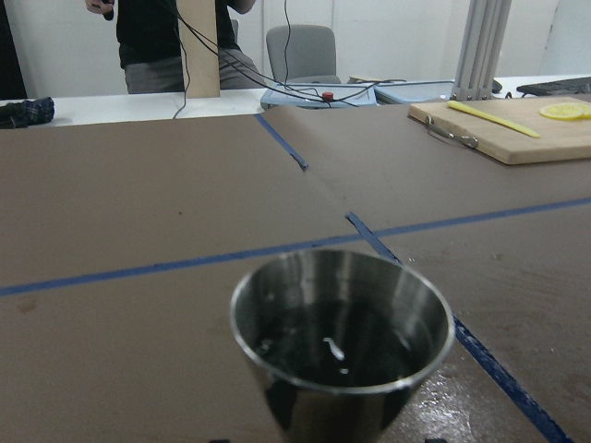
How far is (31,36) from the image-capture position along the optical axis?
6.608ft

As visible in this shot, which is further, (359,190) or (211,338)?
(359,190)

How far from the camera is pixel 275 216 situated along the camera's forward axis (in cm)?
38.2

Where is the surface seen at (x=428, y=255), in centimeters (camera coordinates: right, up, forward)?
(10.2, -2.4, 33.1)

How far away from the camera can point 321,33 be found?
6.996ft

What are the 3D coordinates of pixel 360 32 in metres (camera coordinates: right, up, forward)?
(0.392, 1.164, 2.610)

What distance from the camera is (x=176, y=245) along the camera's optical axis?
0.338 metres

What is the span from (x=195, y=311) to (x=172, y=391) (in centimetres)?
6.1

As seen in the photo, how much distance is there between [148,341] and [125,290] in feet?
0.182

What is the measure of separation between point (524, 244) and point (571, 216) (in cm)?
8.5

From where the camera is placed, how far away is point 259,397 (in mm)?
214

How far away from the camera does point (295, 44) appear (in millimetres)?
2060

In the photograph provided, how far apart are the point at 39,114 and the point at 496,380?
1.029 meters

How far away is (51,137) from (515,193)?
566 mm

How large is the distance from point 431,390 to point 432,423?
0.019 metres

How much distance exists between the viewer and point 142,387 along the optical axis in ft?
0.714

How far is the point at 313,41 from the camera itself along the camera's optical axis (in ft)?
6.948

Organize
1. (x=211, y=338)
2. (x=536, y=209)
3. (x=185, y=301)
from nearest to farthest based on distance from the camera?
(x=211, y=338) < (x=185, y=301) < (x=536, y=209)

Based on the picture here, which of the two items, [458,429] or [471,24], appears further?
[471,24]

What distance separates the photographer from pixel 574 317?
269 mm

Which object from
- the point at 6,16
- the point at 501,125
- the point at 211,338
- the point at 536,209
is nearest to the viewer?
the point at 211,338

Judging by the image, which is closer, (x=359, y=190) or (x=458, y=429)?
(x=458, y=429)

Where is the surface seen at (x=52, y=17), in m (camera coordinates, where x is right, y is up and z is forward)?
(-1.149, 0.972, 2.011)
